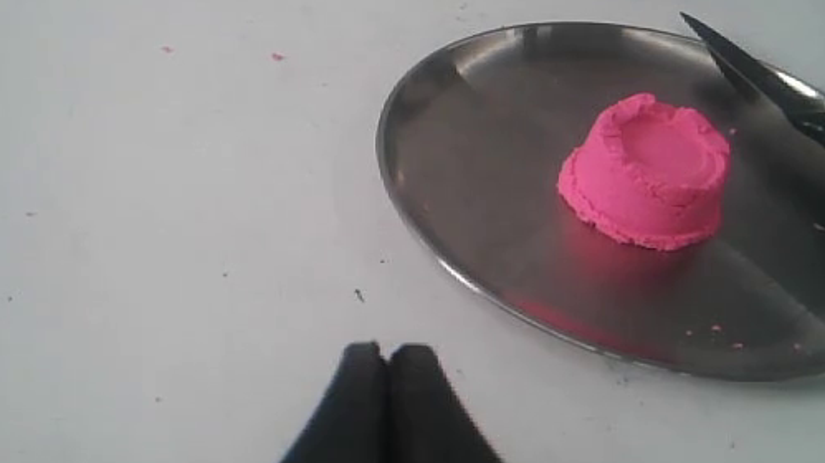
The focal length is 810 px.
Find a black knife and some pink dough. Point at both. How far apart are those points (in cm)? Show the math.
Black knife: pixel (804, 123), depth ≈ 41.7 cm
Pink dough: pixel (648, 171), depth ≈ 35.1 cm
Difference in the image plane ≈ 10.3 cm
Depth difference = 41.7 - 35.1 = 6.6 cm
Straight-line distance = √(difference in the image plane² + depth difference²) = √(10.3² + 6.6²) = 12.2 cm
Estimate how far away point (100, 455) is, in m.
0.263
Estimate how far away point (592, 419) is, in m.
0.285
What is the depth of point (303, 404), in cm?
28.2
